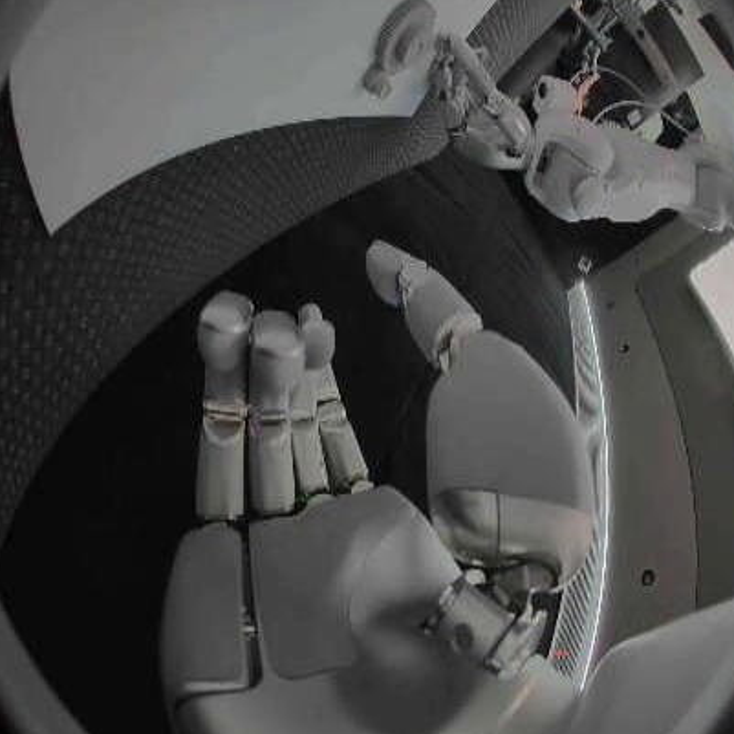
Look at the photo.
- How far does pixel (196, 182) lie from the point of view of this shot?
- It's about 11.7 cm away.
- I'd like the distance from the camera to pixel (290, 143).
- Maybe 16.1 cm.
- Compute the depth of pixel (222, 196) in camera coordinates.
- Somewhere near 14.6 cm.
- Can you measure pixel (290, 143) to pixel (361, 101)?
- Best guess: 7.9 cm.
- If you stretched a string from pixel (308, 147) straight to pixel (288, 154), how long would it be?
- Roughly 2.5 cm.
